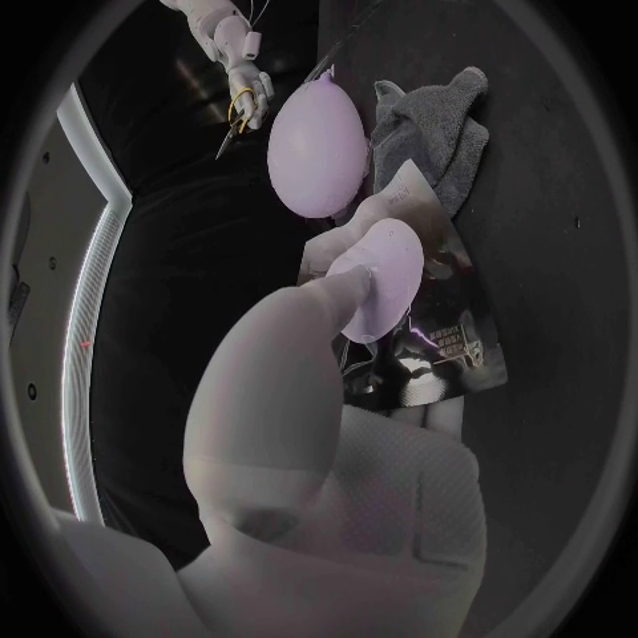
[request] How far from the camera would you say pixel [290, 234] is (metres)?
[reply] 0.851 meters
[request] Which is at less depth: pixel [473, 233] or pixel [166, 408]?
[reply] pixel [473, 233]
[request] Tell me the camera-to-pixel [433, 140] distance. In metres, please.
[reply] 0.090 meters
